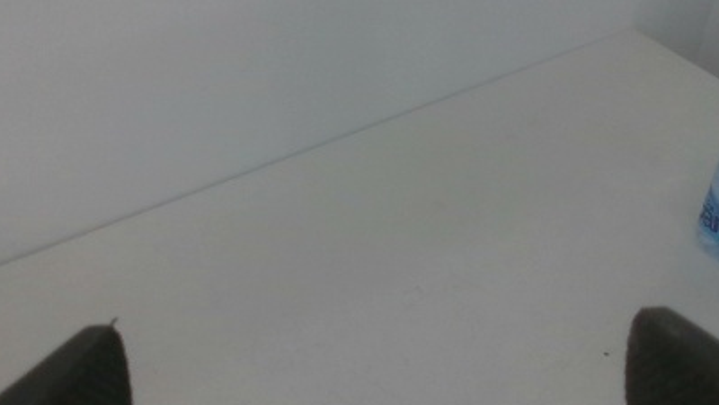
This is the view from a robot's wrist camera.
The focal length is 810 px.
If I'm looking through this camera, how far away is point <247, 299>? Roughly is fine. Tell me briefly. I'd say 27 inches.
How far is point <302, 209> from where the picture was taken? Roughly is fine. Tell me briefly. Looks like 30 inches.
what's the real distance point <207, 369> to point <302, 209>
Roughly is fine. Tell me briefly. About 7 inches, straight-line.
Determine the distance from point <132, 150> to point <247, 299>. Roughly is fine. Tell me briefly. About 7 inches.
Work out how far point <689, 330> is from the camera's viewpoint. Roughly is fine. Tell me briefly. Roughly 4 inches from the viewpoint.
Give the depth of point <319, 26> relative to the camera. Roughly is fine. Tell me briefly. 28 inches from the camera.
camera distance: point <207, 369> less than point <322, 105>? yes
